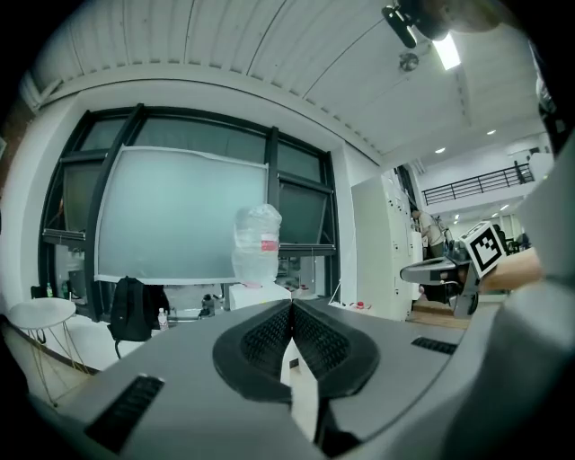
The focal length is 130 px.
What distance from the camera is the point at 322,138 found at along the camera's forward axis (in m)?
1.665

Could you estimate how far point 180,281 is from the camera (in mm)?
931

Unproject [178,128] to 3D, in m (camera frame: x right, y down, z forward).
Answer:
(-1.236, -1.144, 1.042)

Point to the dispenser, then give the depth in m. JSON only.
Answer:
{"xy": [255, 292], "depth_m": 0.669}

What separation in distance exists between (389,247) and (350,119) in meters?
1.845

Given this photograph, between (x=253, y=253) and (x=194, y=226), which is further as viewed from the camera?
(x=194, y=226)

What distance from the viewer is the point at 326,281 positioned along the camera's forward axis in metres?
1.778

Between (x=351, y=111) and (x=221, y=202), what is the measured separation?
2.059 meters

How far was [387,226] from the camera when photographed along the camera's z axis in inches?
46.32

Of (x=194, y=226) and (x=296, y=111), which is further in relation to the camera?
(x=296, y=111)

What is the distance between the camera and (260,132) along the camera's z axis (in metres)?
1.488

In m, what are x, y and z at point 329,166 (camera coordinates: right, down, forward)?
(0.604, -0.977, 1.892)

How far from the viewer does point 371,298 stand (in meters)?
1.237

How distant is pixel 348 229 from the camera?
5.256 feet

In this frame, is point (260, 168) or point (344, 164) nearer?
point (260, 168)

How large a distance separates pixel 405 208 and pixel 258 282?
2.018 m

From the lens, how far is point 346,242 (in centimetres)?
160.9

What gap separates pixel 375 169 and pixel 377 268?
194.3cm
